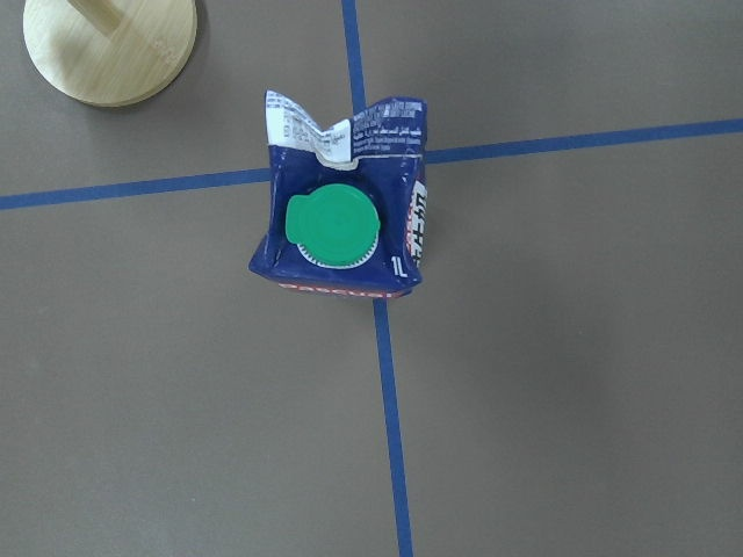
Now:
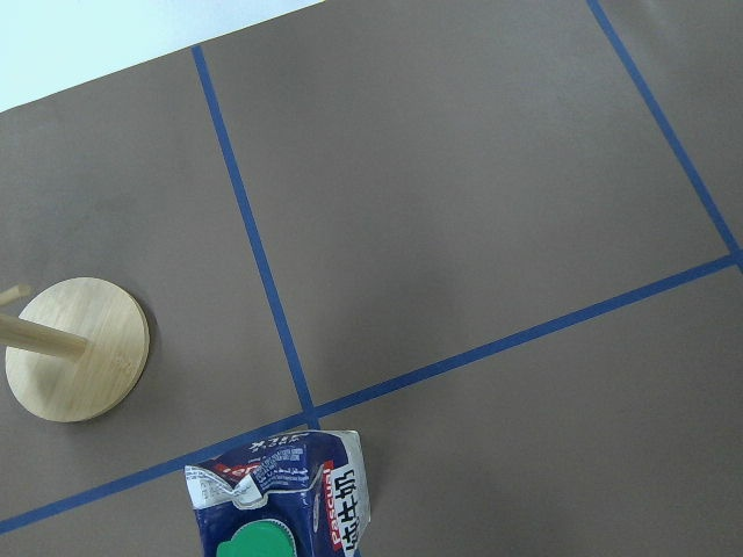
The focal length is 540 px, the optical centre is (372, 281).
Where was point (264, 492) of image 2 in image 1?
[354, 156]
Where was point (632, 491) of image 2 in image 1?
[690, 325]
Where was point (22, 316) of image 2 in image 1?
out of view
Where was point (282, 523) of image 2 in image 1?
[370, 196]
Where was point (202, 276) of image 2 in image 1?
out of view
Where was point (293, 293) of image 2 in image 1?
[375, 19]
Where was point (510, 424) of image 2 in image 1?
[583, 226]
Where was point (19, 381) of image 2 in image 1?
[37, 42]
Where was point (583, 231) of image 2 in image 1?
[733, 32]
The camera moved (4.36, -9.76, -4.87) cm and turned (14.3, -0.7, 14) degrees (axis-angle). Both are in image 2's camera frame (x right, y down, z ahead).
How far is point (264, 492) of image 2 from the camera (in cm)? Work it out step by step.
Same point in image 1: (354, 156)
Lens distortion: small
With the camera's turn undone = (354, 156) rotated by (-14.3, 0.7, -14) degrees = (348, 299)
Parallax in y = 299 - 492 = -193 px
Pixels from centre = 299 - 281 = 18 px
Depth = (focal length * move down - pixels from centre * move ahead) / parallax = (540 * (-9.76) - 18 * (-4.87)) / (-193) = (-5270.4 - (-87.66)) / (-193) = -5182.74 / (-193) = 26.9 cm
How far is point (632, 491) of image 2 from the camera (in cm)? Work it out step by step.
Same point in image 1: (690, 325)
Lens distortion: small
With the camera's turn undone = (690, 325) rotated by (-14.3, 0.7, -14) degrees = (728, 381)
Parallax in y = 381 - 491 = -110 px
Pixels from centre = 381 - 281 = 100 px
Depth = (focal length * move down - pixels from centre * move ahead) / parallax = (540 * (-9.76) - 100 * (-4.87)) / (-110) = (-5270.4 - (-487)) / (-110) = -4783.4 / (-110) = 43.5 cm
